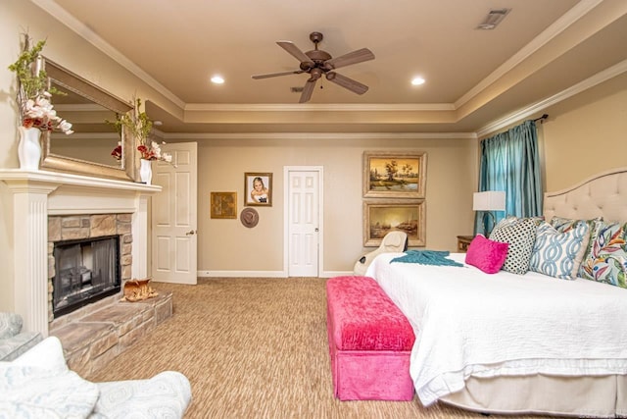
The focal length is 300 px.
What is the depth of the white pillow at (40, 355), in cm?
95.9
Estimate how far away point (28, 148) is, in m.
2.070
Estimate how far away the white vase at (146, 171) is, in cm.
332.4
